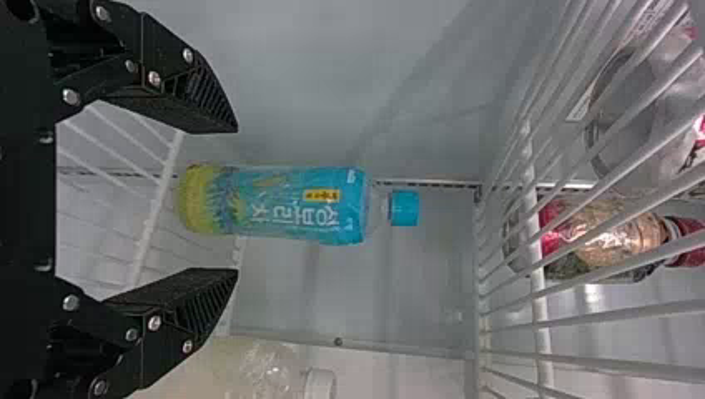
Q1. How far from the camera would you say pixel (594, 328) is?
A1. 38.5 centimeters

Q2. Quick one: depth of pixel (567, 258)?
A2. 25.4 centimeters

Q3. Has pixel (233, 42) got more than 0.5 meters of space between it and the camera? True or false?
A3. false

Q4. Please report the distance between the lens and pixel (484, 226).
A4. 38.7 centimeters

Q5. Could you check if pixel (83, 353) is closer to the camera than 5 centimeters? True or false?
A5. false

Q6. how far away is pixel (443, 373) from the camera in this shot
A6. 37.4 centimeters

